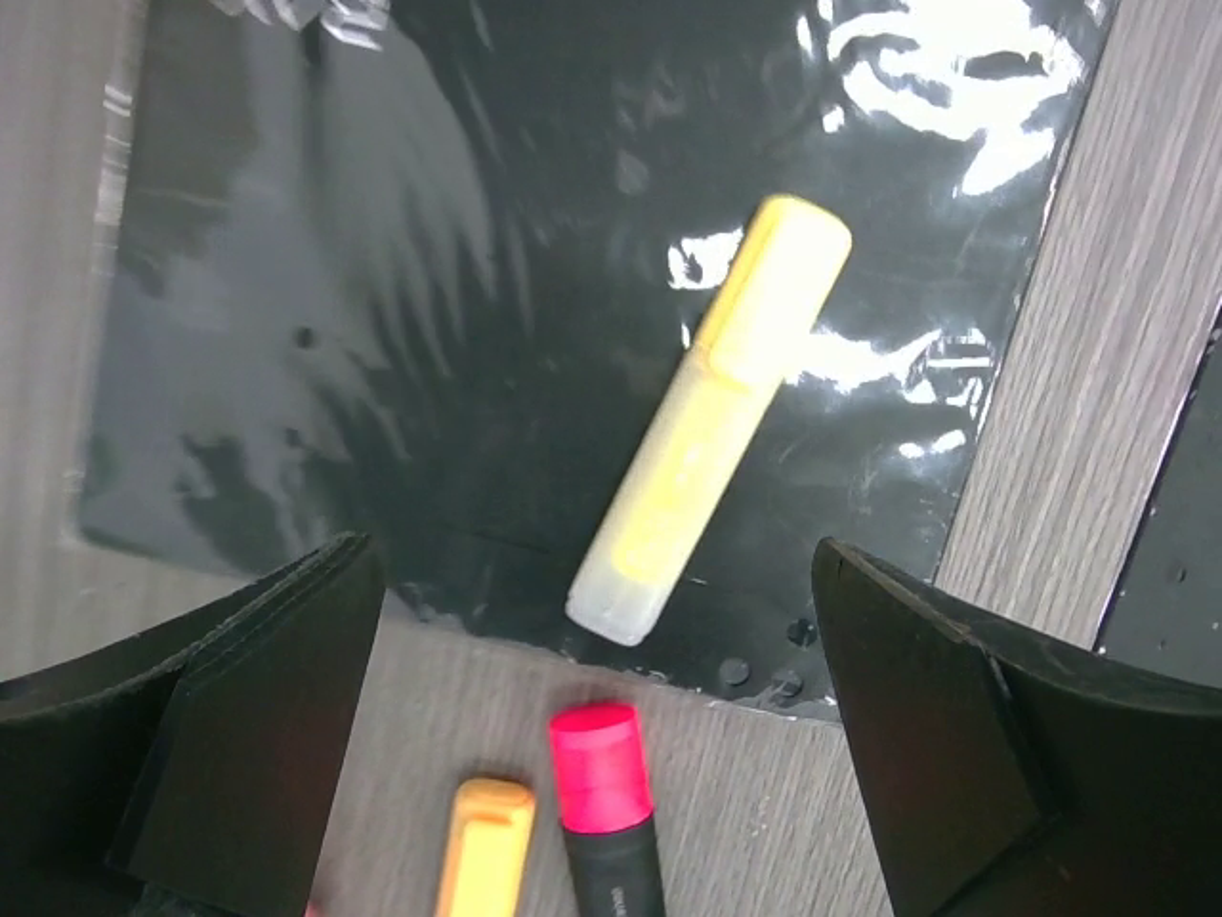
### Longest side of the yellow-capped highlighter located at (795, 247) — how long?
About 11.9 cm.

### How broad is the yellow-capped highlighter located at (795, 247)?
About 2.4 cm.

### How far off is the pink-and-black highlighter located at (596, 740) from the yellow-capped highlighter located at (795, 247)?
About 14.0 cm.

